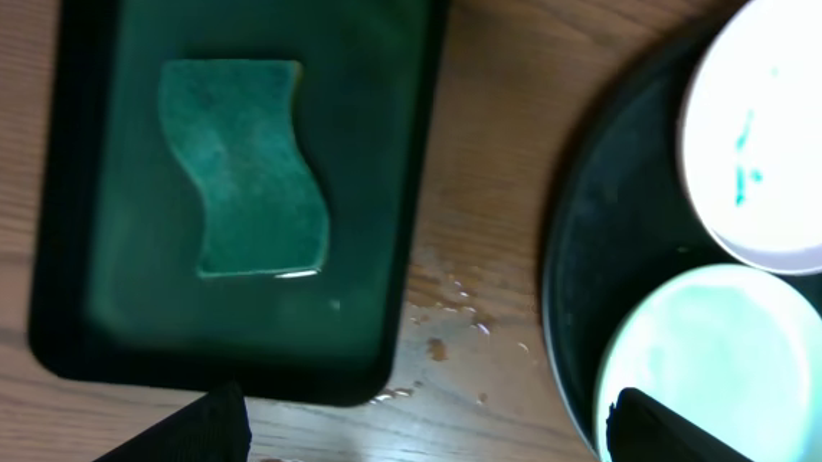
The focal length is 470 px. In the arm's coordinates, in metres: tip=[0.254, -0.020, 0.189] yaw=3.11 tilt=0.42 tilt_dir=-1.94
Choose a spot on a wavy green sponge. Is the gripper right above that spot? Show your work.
Wavy green sponge: at (246, 170)
Spot straight below the gripper: (379, 282)
Gap right in the picture ≈ -0.073 m
Gap up in the picture ≈ 0.065 m
Picture right, in the arm's axes = (cos(yaw), sin(yaw)) = (cos(3.11), sin(3.11)) = (-1.000, 0.032)
Picture up, in the arm's axes = (-sin(yaw), cos(yaw)) = (-0.032, -1.000)
Move = gap right × picture right + gap up × picture up = -0.073 × (-1.000, 0.032) + 0.065 × (-0.032, -1.000) = (0.071, -0.067) m
New position = tip + move = (0.254, -0.020) + (0.071, -0.067) = (0.325, -0.087) m
Length of the move = √(0.071² + (-0.067)²) = 0.098 m
Lined up (within 0.02 m)? 0.098 ≥ 0.02, so no
